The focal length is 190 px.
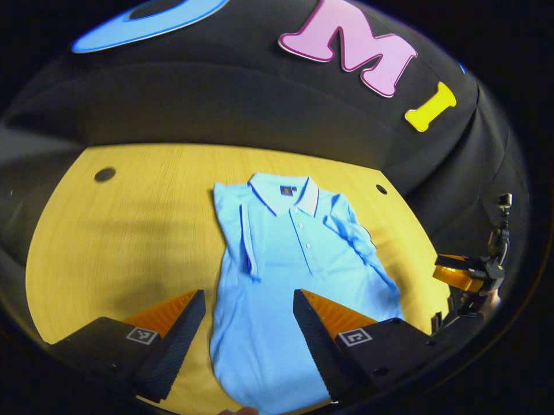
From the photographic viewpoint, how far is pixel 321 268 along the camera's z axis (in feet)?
0.968

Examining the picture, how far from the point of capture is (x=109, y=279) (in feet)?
0.509

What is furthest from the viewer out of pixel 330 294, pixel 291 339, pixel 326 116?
pixel 326 116

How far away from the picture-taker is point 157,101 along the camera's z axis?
26.1cm

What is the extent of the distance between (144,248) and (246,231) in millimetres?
167

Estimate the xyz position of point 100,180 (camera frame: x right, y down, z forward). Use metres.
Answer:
(-0.385, -0.071, 0.256)

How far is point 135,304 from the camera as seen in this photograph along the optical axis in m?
0.151

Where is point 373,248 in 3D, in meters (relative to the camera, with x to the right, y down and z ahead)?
(0.209, 0.096, 0.344)

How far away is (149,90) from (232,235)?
378 millimetres

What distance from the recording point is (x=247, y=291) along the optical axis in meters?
0.225

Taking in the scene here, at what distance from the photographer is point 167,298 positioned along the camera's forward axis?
7.05 inches

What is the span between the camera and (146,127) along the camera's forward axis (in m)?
0.312

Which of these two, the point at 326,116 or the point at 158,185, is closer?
the point at 158,185

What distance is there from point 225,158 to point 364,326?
45.3cm

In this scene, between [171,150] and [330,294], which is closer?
[330,294]

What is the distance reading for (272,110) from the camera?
36.6 cm

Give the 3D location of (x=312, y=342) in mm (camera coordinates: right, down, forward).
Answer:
(27, 96, 84)

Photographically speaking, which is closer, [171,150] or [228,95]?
[228,95]

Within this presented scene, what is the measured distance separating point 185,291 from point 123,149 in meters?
0.444

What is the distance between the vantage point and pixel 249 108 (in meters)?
0.348

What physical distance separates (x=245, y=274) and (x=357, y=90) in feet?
1.585

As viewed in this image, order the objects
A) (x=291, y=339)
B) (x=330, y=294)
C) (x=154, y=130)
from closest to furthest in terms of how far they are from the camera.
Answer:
(x=291, y=339) → (x=330, y=294) → (x=154, y=130)

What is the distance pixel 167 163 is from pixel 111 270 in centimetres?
29.1
